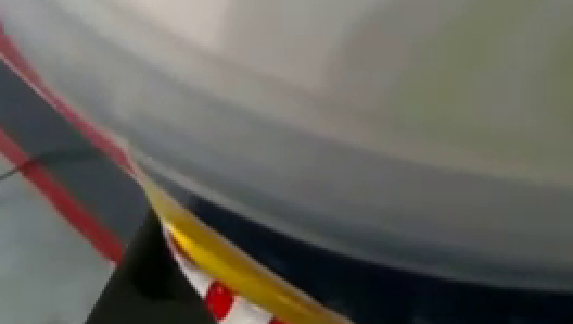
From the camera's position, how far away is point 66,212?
1.194m

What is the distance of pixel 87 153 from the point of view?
47.33 inches

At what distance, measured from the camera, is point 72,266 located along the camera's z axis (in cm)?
123.7

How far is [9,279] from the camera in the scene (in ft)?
4.064

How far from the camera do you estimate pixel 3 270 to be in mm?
1245

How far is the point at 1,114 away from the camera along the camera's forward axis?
4.100 ft

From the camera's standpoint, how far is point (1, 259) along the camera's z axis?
125.4 centimetres

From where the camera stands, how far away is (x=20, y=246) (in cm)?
126.0
